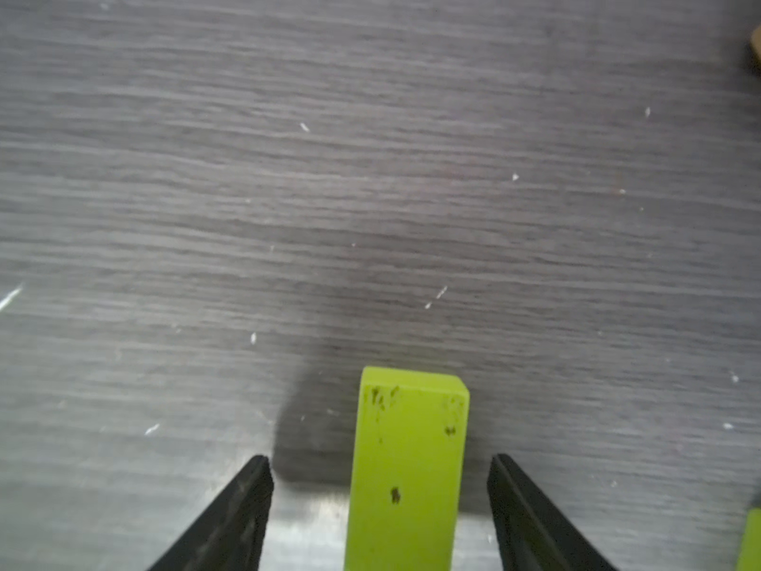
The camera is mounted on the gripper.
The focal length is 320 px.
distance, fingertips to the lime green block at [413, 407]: 2.9 cm.
